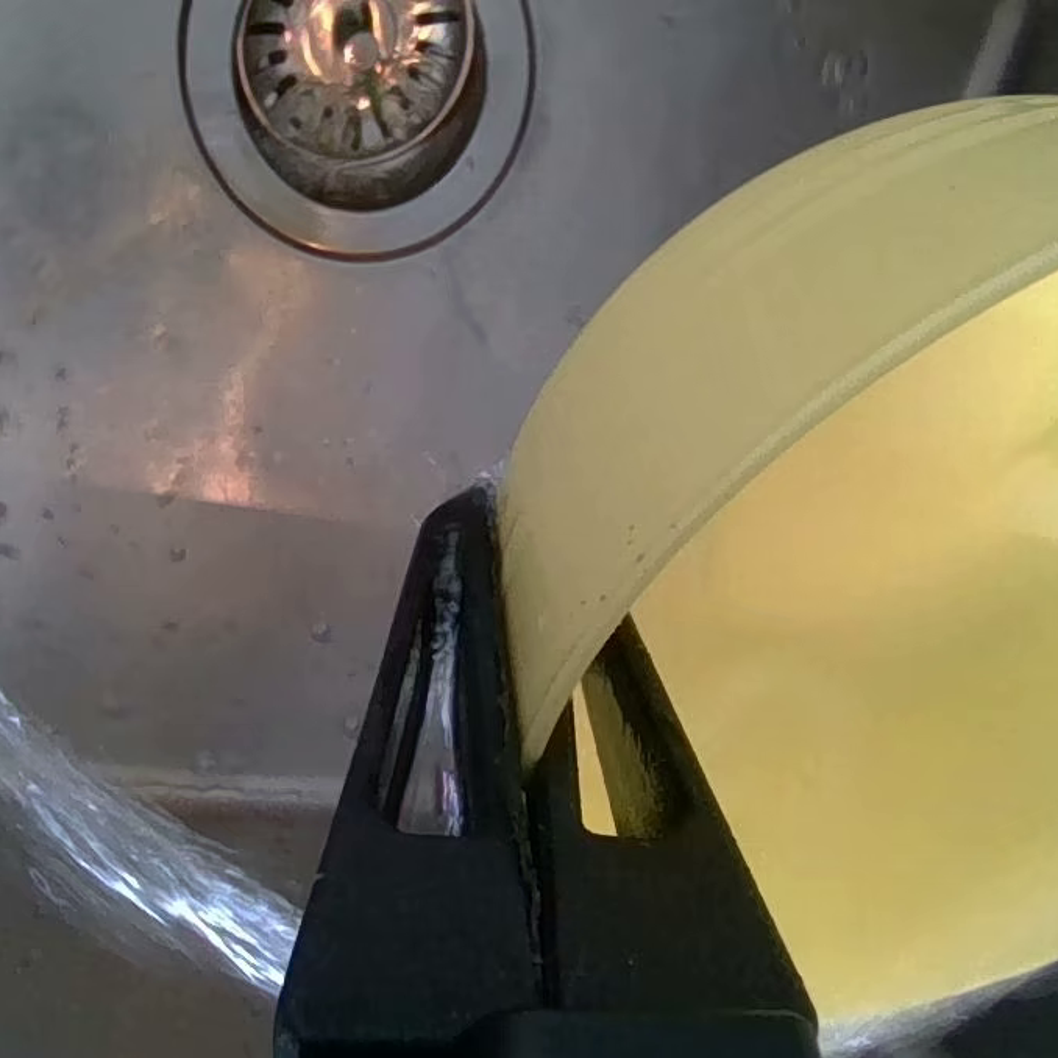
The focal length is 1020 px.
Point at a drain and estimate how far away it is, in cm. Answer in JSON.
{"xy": [362, 95], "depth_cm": 33.8}
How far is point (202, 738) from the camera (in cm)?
39.9
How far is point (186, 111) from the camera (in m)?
0.323
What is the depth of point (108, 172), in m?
0.322
